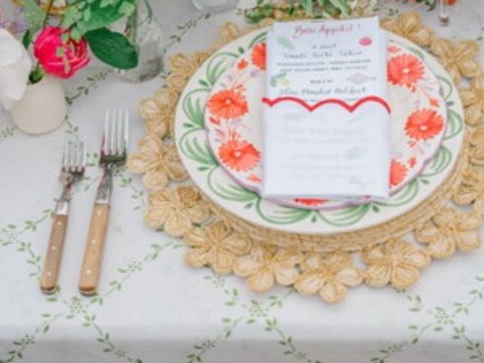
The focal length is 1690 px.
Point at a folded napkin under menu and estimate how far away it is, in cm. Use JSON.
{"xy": [326, 110], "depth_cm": 163.8}
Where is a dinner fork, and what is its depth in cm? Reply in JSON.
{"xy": [104, 194], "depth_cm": 161.6}
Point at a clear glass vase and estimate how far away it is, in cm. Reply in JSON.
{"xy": [144, 44], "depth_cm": 172.0}
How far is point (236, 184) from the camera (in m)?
1.593
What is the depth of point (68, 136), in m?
1.694
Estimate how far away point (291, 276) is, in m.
1.541
